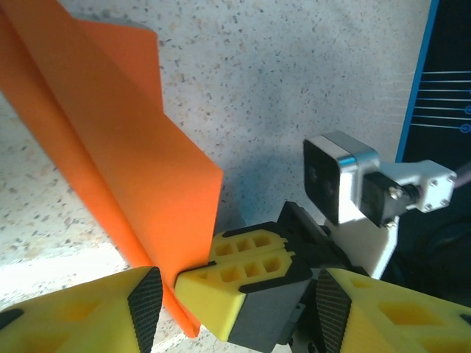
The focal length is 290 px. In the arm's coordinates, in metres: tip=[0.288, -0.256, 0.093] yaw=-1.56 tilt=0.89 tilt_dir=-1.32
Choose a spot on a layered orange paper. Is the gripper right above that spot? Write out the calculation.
Layered orange paper: at (81, 80)
Spot straight below the gripper: (139, 227)
Error right in the image ≈ -0.013 m
Error up in the image ≈ 0.064 m
Image right, in the arm's axes = (cos(yaw), sin(yaw)) = (cos(-1.56), sin(-1.56)) = (0.011, -1.000)
Image up, in the arm's axes = (-sin(yaw), cos(yaw)) = (1.000, 0.011)
Move = error right × image right + error up × image up = -0.013 × (0.011, -1.000) + 0.064 × (1.000, 0.011) = (0.064, 0.014) m
Goal = tip + move = (0.288, -0.256) + (0.064, 0.014) = (0.352, -0.242) m
Length of the move = √(0.064² + 0.014²) = 0.066 m
Lined up (within 0.02 m)? 0.066 ≥ 0.02, so no
